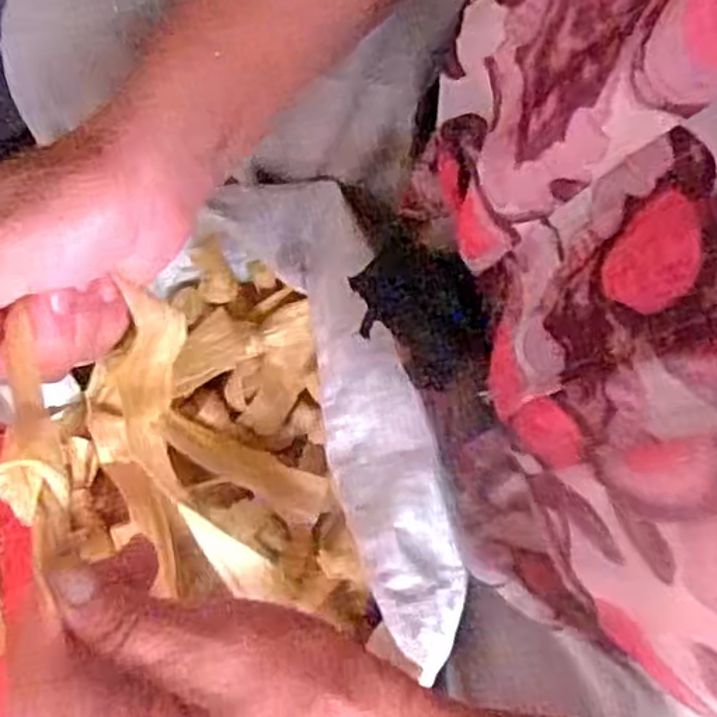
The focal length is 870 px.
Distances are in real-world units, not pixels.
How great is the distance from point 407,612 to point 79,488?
19.5cm

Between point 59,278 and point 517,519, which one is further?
point 517,519

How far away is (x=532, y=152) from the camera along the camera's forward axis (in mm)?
248

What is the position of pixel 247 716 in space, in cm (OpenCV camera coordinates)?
(-3.0, 9.4, 23.2)

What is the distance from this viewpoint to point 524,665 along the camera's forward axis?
42.6cm

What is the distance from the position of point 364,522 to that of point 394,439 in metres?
0.043

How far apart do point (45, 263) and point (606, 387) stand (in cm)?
17.7

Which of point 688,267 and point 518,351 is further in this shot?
point 518,351

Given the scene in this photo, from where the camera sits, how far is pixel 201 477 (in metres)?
0.497

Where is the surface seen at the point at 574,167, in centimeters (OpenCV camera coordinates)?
(5.9, -5.3, 24.5)

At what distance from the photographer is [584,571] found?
0.890ft

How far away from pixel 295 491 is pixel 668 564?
0.295 metres

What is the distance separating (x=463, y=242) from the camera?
31.6cm

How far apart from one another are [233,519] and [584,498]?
0.920 feet

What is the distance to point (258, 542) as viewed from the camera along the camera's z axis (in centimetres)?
50.3

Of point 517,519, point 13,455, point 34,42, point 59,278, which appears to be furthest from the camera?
point 34,42

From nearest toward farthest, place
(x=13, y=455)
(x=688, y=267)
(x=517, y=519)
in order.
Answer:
(x=688, y=267) < (x=13, y=455) < (x=517, y=519)

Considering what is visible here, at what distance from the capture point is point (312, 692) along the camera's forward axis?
0.787ft

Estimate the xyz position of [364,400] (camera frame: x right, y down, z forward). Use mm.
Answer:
(2, 21, 443)

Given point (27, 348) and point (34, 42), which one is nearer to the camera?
point (27, 348)

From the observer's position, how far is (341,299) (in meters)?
0.457

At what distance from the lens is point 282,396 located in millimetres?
516
